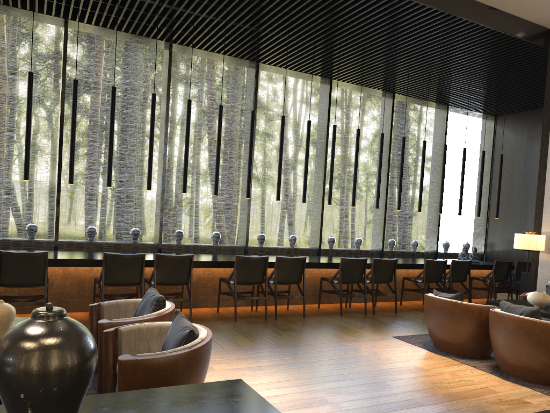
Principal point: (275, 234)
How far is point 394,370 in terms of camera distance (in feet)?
14.3

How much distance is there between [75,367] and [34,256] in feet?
13.0

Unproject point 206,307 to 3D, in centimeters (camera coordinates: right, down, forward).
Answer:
(-96, 103, 668)

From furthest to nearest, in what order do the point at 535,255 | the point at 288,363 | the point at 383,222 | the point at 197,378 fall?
the point at 383,222 → the point at 535,255 → the point at 288,363 → the point at 197,378

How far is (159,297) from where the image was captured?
3573mm

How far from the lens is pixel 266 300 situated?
6.18 meters

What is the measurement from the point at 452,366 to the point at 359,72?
5533 mm

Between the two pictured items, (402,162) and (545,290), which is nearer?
(545,290)

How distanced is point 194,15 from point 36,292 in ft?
13.3

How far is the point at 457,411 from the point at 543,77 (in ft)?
22.2

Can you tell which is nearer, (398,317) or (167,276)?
(167,276)

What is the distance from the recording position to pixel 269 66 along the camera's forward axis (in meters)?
8.27

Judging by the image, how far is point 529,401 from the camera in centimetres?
379

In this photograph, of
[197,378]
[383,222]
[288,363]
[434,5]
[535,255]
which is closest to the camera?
[197,378]

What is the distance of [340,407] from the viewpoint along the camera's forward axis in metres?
3.42

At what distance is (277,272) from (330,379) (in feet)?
8.10

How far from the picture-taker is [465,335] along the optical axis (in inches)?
191

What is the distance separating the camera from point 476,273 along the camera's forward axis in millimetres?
9145

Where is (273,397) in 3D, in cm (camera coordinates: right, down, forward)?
(-1, 121, 353)

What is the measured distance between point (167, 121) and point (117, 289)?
2.84 metres

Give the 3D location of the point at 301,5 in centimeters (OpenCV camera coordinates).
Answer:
(32, -280, 582)

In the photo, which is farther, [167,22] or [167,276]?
[167,22]

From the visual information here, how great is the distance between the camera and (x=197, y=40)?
7.20 m
